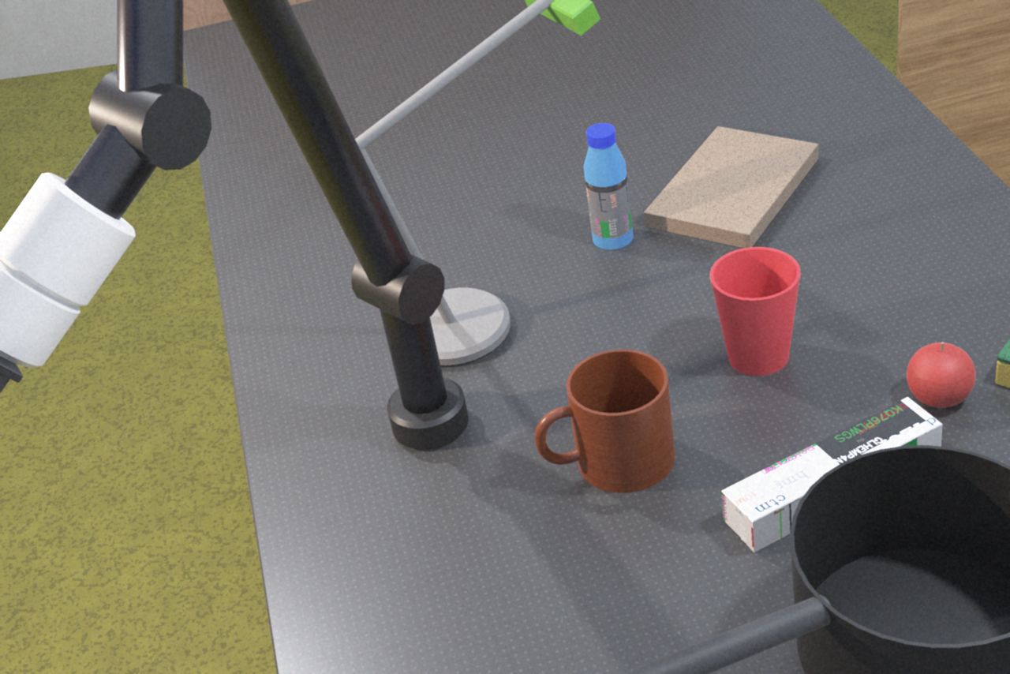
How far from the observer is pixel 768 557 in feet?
4.00

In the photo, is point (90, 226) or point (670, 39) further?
point (670, 39)

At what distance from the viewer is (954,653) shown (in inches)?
38.85

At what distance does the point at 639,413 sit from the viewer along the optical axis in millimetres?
1250

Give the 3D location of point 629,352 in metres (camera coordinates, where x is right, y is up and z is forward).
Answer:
(0.112, -0.014, 1.312)

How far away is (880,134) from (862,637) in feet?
2.78

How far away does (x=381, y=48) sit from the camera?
2.06 meters

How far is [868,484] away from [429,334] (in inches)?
16.36

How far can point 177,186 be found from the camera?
331.3 cm

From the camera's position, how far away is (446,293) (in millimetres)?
1548

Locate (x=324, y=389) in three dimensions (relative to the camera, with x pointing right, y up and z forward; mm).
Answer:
(-183, -53, 1480)

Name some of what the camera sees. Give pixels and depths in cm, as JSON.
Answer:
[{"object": "mug", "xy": [616, 438], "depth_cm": 126.4}, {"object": "bottle", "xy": [607, 189], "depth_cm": 155.2}]

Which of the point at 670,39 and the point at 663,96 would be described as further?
the point at 670,39

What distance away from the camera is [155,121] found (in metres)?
0.97

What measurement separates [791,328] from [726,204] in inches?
10.21

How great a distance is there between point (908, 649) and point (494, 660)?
1.119ft

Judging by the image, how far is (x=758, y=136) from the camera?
1.70 metres

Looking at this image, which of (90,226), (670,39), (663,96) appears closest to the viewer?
(90,226)
